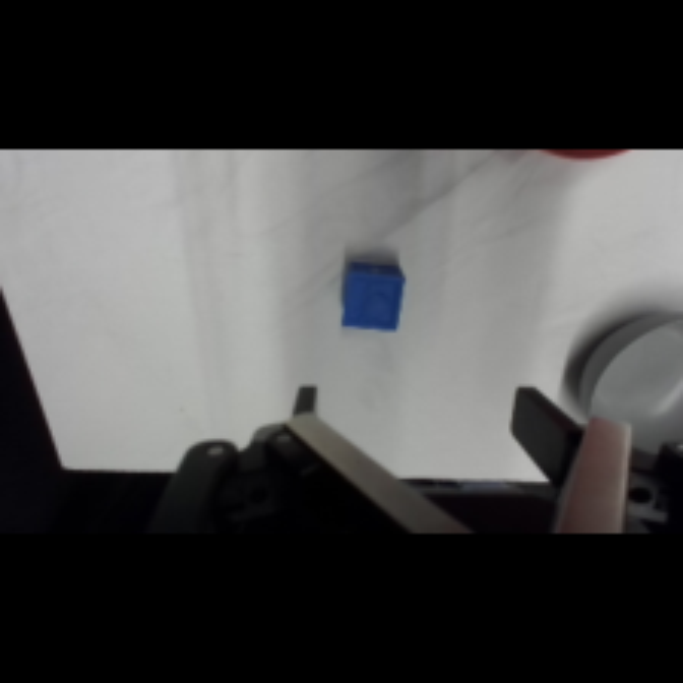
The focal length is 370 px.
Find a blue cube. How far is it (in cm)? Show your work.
Position in the image: (373, 294)
Edge pixels: (369, 326), (377, 266)
Size in the image = √((377 − 369)² + (326 − 266)²) = 61 px
Real size ≈ 6.0 cm
Distance = focal length × real size ÷ size in the image = 370 × 6.0 ÷ 61 = 36.4 cm
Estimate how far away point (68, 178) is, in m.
0.38
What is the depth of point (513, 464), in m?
0.49
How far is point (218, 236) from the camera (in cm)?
39.4
